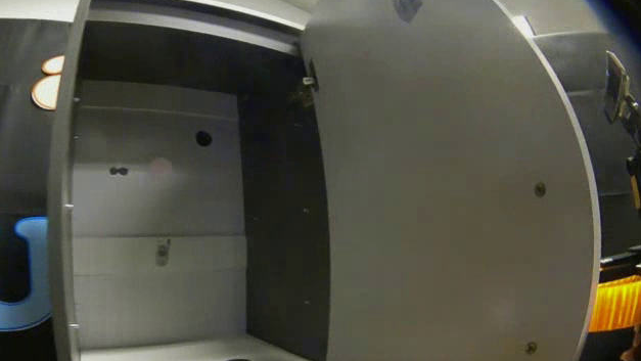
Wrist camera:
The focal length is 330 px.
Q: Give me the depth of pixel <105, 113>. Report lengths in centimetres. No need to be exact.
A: 54 centimetres.
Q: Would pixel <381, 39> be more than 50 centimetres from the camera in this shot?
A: No.
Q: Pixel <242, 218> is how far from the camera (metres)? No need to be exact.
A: 0.69 metres.
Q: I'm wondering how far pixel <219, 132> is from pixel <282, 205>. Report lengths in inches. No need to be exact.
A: 10 inches.
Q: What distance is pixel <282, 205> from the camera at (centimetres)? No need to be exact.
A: 58 centimetres.
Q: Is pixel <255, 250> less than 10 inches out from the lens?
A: No.
